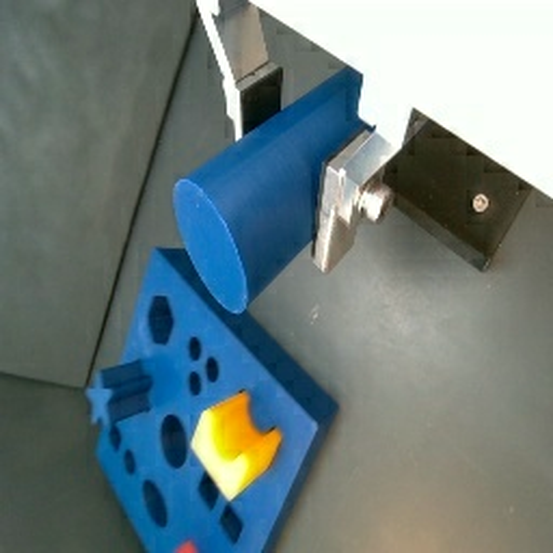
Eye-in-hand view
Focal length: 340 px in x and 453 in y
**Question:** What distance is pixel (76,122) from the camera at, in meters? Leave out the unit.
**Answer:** 0.409

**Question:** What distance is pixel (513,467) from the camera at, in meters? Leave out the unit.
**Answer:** 0.243

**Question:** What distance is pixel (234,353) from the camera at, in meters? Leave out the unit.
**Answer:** 0.314

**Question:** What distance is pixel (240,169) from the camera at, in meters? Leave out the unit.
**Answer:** 0.115

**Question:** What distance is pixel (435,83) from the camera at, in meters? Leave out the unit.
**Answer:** 0.069

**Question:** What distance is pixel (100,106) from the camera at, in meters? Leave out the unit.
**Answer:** 0.408

